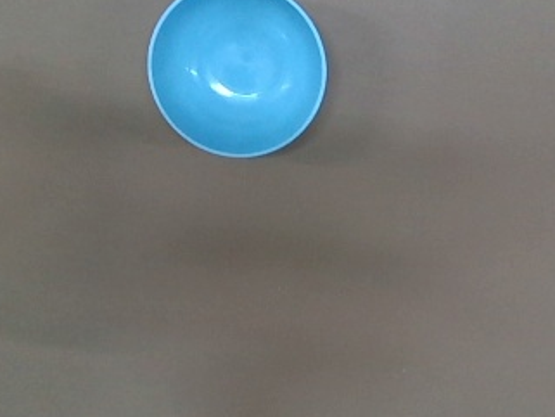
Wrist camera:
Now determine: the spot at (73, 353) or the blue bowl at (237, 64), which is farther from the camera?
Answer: That would be the spot at (73, 353).
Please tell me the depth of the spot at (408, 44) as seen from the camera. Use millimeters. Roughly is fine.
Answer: The camera is 545mm from the spot at (408, 44).
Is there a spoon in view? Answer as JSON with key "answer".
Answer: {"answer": "no"}
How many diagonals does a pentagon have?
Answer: A pentagon has five diagonals.
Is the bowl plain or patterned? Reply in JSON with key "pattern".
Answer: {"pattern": "plain"}
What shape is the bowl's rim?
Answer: Round, like a circle
